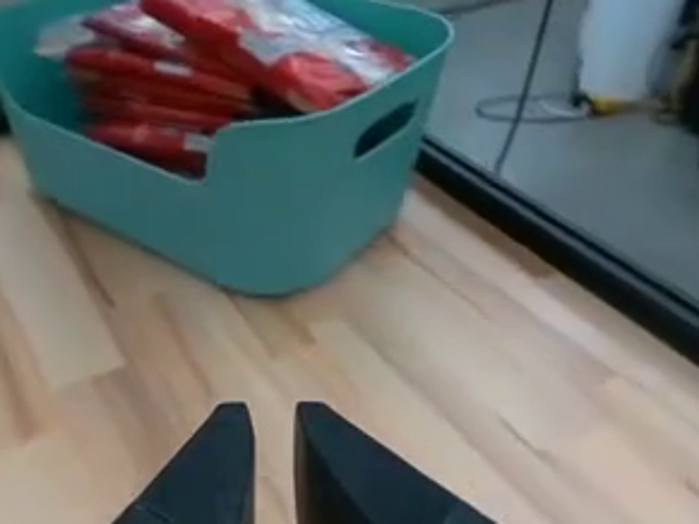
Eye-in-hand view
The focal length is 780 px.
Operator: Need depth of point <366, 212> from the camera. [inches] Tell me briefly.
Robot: It's 17.8in away.
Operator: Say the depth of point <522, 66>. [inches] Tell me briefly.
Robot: Around 111.7in.
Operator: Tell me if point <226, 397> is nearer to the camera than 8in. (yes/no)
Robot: No
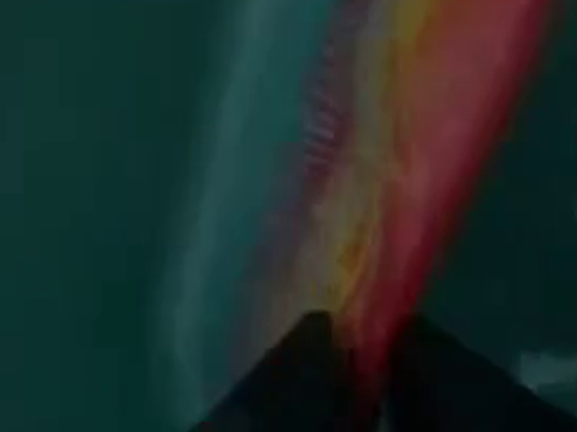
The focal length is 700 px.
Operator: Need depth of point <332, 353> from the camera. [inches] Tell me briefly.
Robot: It's 3.5in away.
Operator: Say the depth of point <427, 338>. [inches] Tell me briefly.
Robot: Around 3.6in.
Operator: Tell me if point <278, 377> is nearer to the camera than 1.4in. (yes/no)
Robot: No
